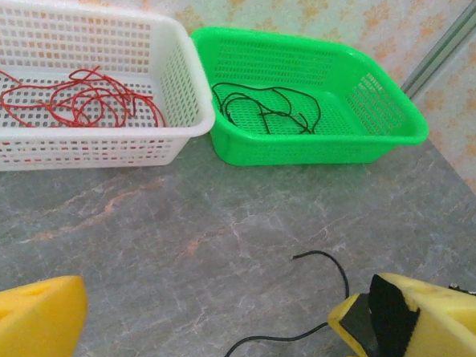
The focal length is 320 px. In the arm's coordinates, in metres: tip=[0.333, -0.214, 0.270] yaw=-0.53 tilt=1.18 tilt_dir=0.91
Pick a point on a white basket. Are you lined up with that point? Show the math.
White basket: at (181, 77)
Going straight down, the gripper lands: below the picture
Offset right in the picture ≈ -0.013 m
Offset up in the picture ≈ 0.370 m
Picture right, in the arm's axes = (cos(yaw), sin(yaw)) = (cos(-0.53), sin(-0.53)) = (0.863, -0.506)
Picture up, in the arm's axes = (-sin(yaw), cos(yaw)) = (0.506, 0.863)
Move = offset right × picture right + offset up × picture up = -0.013 × (0.863, -0.506) + 0.370 × (0.506, 0.863) = (0.176, 0.326) m
New position = tip + move = (0.333, -0.214) + (0.176, 0.326) = (0.509, 0.112) m
Distance to move = √(0.176² + 0.326²) = 0.370 m
Lined up (within 0.02 m)? 0.370 ≥ 0.02, so no
